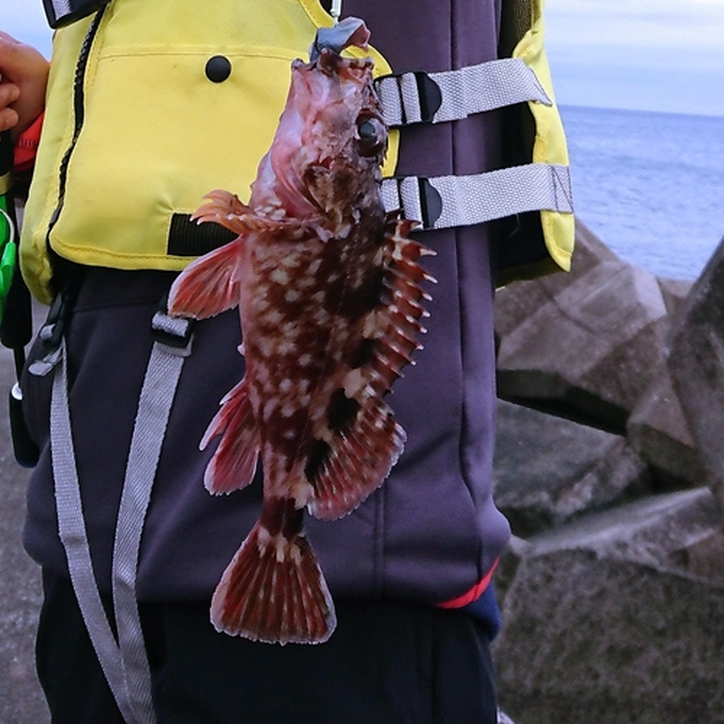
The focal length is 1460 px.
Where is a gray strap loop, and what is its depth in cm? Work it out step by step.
Pixel: (129, 519)
Opposite edges: (126, 721), (158, 313)
Span in pixels = sqrt((158 - 126)**2 + (721 - 313)**2) = 409 px
Physical span ~ 32.4 cm
Distance = focal length * physical span / span in pixels = 1460 * 32.4 / 409 = 115.7 cm
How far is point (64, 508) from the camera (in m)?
1.18
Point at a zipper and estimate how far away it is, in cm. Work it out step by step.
Pixel: (77, 113)
Opposite edges: (48, 246), (100, 9)
Span in pixels = sqrt((100 - 48)**2 + (246 - 9)**2) = 243 px
Physical span ~ 19.6 cm
Distance = focal length * physical span / span in pixels = 1460 * 19.6 / 243 = 117.8 cm
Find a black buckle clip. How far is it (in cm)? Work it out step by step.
Pixel: (423, 94)
Opposite edges: (397, 73), (436, 112)
Span in pixels = sqrt((436 - 397)**2 + (112 - 73)**2) = 55 px
Physical span ~ 4.3 cm
Distance = focal length * physical span / span in pixels = 1460 * 4.3 / 55 = 114.1 cm
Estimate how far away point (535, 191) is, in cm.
117.7
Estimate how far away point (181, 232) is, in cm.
111.4
